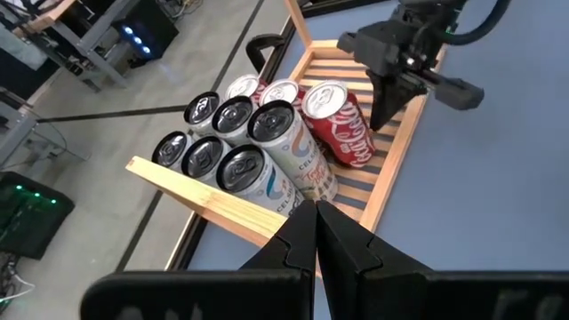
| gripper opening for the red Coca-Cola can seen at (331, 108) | 0.059 metres. |
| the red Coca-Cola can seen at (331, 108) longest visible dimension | 0.121 metres. |
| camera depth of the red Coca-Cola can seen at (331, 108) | 0.326 metres. |
